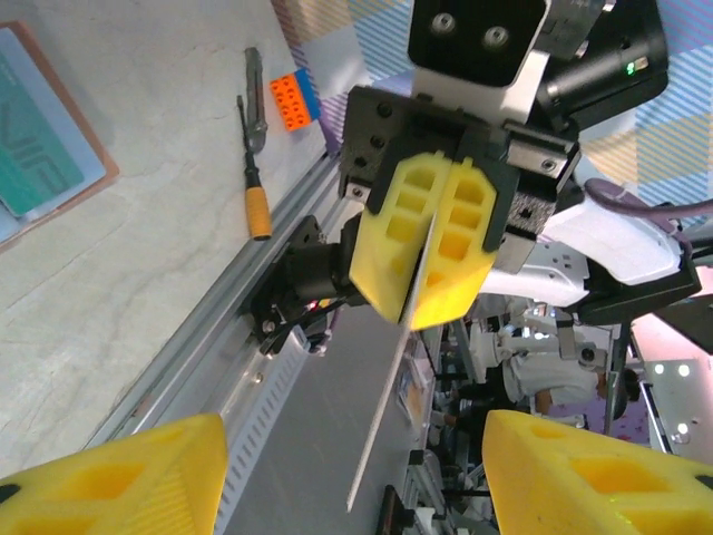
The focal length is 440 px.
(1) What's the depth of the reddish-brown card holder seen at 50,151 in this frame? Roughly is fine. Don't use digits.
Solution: Twenty-seven centimetres.
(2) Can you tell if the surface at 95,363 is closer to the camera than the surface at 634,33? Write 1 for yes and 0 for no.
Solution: 0
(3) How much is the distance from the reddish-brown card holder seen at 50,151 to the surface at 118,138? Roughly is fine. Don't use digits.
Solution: Seven centimetres.
